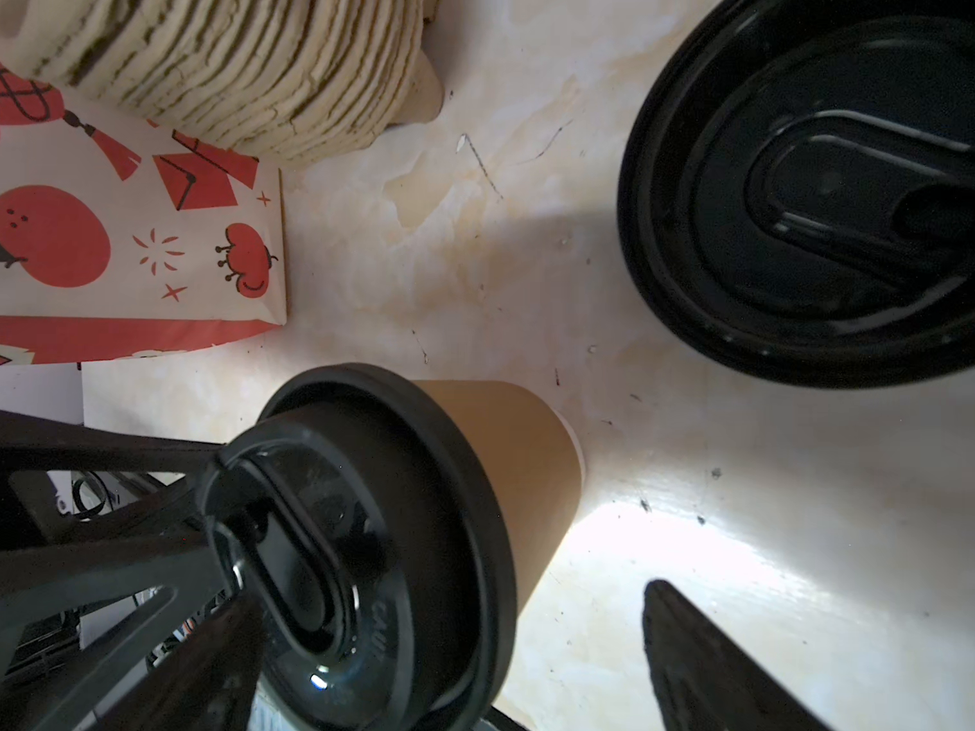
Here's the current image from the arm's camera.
tcp to the lid at [851, 217] along the approach axis, how far
In m, please. Reply in plain English.
Depth-wise, along the approach, the lid at [851, 217] lies in front of the fingers by 0.044m.
I'd like to know the vertical offset, gripper frame, from my fingers' line to the lid at [851, 217]. In m, please. Reply in plain English.
From the hand camera's perspective, the lid at [851, 217] is offset from the gripper centerline by 0.071m up.
The lid at [851, 217] sideways from the fingers: how far (m)? Reply in plain English.
Measured sideways from the fingers, the position of the lid at [851, 217] is 0.094m right.
